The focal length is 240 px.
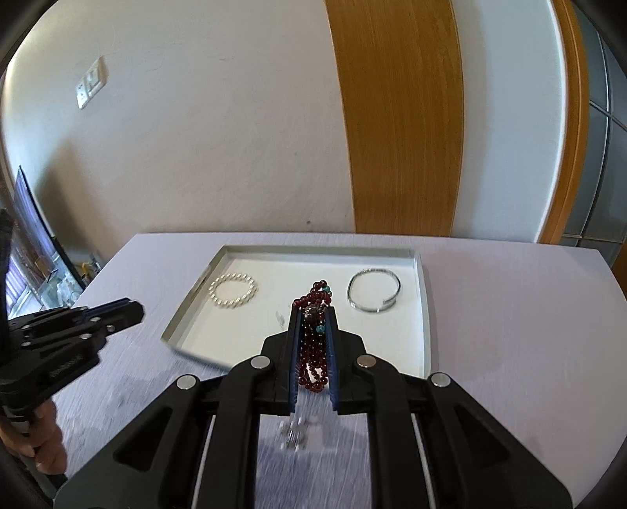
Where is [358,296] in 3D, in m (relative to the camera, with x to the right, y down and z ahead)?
(0.057, 0.050, 0.291)

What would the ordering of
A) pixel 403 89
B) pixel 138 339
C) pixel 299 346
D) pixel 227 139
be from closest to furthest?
pixel 299 346 < pixel 403 89 < pixel 138 339 < pixel 227 139

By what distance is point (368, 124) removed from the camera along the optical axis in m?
0.278

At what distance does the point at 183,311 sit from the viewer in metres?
0.288

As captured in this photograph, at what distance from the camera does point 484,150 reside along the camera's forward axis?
25.5cm

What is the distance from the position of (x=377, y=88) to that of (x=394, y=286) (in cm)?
25.5

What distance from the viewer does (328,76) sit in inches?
10.09

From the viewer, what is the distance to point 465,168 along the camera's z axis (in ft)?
0.926

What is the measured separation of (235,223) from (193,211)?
10.9cm

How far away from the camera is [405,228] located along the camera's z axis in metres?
0.365

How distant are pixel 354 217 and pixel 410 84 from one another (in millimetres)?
223

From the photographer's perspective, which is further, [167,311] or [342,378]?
[167,311]

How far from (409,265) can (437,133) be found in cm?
18.4

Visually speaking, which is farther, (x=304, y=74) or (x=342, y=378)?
(x=304, y=74)

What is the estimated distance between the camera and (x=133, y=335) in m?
0.283

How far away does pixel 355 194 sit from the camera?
0.354 meters

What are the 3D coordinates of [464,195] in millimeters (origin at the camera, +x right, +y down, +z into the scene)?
(232, -92, 309)
